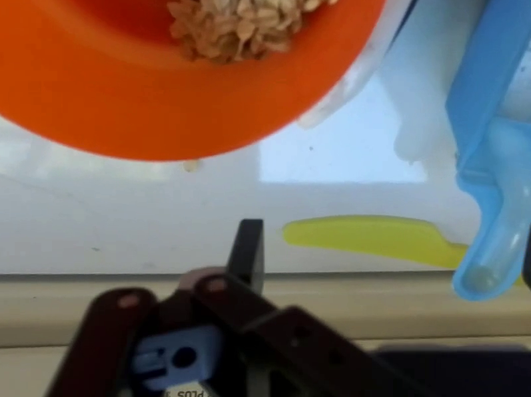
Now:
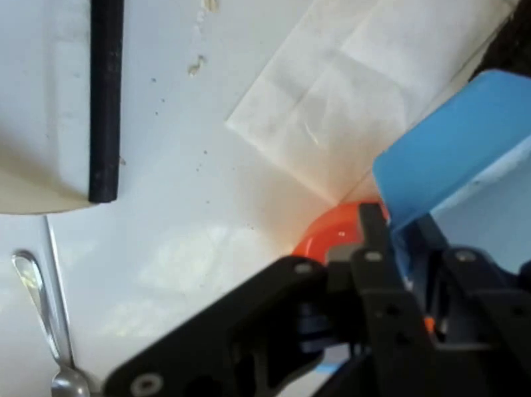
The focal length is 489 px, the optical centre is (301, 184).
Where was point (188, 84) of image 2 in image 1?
out of view
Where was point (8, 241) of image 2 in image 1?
out of view
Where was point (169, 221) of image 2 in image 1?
out of view
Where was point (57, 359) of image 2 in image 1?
out of view
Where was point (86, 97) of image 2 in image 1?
out of view
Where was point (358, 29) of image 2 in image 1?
out of view
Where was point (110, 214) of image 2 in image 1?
out of view
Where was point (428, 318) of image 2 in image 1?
on the gripper
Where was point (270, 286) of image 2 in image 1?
on the gripper
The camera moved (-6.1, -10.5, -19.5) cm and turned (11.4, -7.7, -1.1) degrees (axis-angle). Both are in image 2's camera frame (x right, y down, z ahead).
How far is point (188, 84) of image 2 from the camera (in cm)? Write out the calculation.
In image 1: out of view, so can't triangulate
Depth: about 31.5 cm
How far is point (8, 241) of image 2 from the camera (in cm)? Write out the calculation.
In image 1: out of view, so can't triangulate
Depth: about 37.0 cm
